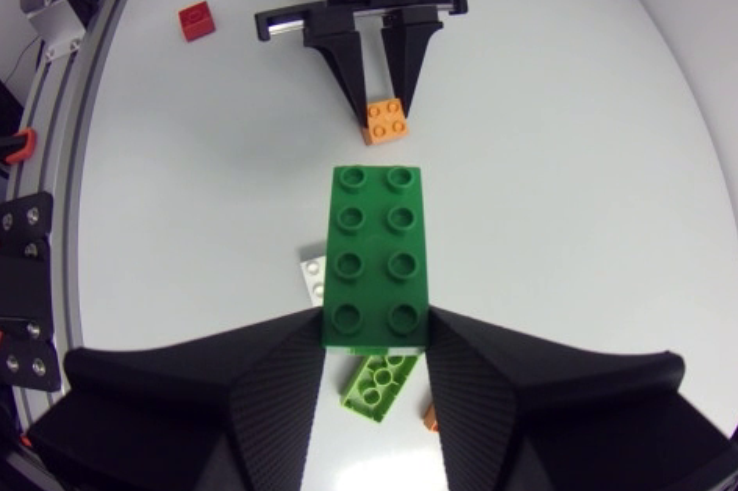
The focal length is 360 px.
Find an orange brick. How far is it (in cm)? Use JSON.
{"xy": [385, 129], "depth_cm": 26.9}
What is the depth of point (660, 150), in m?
0.36
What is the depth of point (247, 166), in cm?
26.6
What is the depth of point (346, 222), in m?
0.12
